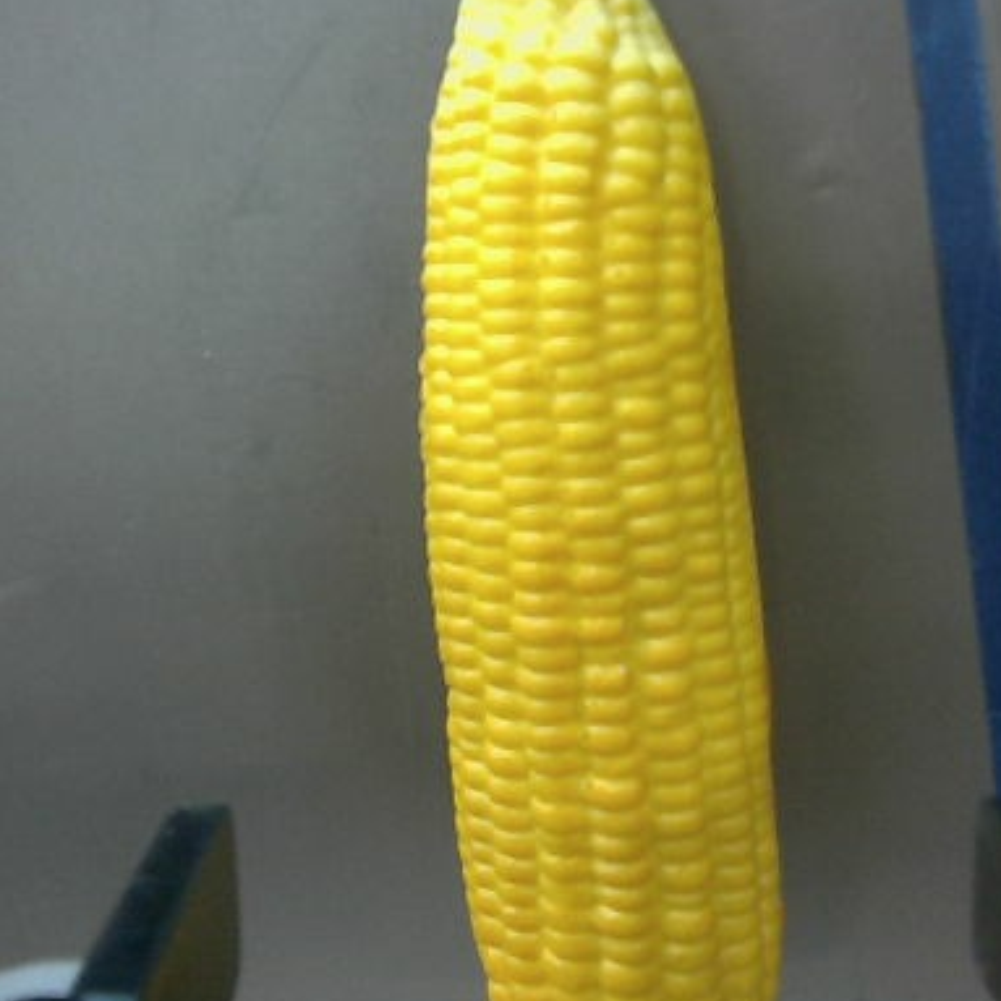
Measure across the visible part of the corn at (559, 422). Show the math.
True size ≈ 4.4 cm
Edge pixels: (423, 437), (734, 403)
Size in pixels = √((734 - 423)² + (437 - 403)²) = 313 px
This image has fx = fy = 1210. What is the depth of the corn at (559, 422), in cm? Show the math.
Distance from the camera = focal length × true size / size in pixels = 1210 × 4.4 / 313 = 17.0 cm
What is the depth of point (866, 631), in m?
0.200
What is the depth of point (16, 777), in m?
0.245
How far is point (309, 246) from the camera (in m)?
0.207
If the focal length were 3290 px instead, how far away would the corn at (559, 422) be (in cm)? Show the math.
Distance from the camera = focal length × true size / size in pixels = 3290 × 4.4 / 313 = 46.2 cm
